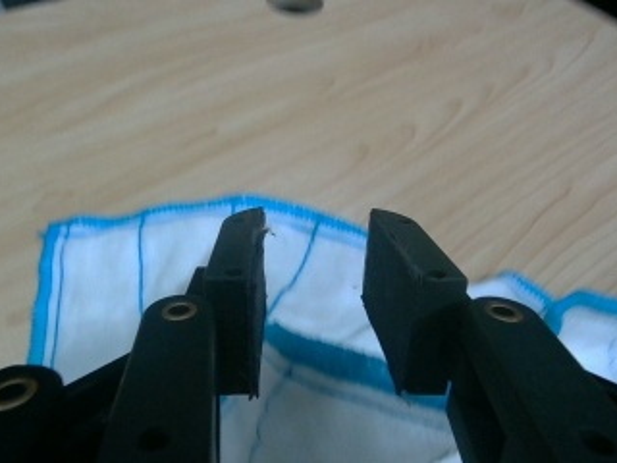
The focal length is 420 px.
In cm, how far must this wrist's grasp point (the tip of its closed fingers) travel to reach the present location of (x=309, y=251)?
10.8

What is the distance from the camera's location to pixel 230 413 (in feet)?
0.560

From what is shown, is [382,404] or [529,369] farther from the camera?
[382,404]

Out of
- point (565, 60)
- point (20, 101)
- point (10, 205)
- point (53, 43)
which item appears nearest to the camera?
point (10, 205)

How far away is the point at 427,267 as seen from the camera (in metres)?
0.081

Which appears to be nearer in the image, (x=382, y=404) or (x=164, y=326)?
(x=164, y=326)

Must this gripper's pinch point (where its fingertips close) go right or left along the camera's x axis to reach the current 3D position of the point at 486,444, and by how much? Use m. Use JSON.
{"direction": "right", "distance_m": 0.025}

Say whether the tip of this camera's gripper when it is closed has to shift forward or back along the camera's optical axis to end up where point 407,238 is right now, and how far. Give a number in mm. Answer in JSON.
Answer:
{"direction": "back", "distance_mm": 20}

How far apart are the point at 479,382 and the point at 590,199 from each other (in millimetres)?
256

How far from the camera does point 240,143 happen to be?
257 millimetres

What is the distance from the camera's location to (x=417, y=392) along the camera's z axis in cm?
8.3

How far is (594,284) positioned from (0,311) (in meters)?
0.299

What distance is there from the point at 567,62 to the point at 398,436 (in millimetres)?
339

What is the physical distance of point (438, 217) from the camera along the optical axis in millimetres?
246

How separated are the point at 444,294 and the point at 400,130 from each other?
22.4 cm

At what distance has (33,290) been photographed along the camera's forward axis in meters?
0.187

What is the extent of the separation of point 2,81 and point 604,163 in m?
0.404

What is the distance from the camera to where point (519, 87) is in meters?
0.330

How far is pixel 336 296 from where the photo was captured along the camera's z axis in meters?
0.208

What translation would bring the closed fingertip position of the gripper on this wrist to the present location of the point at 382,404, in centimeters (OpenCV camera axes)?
(3.0, 7.2, 7.0)

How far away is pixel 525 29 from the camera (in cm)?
38.0

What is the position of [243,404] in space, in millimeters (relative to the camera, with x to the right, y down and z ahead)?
(-27, 73, 174)

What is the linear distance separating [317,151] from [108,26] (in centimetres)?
19.6

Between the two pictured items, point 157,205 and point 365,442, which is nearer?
point 365,442

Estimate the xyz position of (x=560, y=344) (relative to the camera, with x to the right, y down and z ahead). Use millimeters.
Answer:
(38, 17, 66)

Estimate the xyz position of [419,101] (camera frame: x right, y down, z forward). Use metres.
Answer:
(0.078, -0.093, 0.304)

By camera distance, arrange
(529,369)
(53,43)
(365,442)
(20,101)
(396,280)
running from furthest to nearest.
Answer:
(53,43)
(20,101)
(365,442)
(396,280)
(529,369)
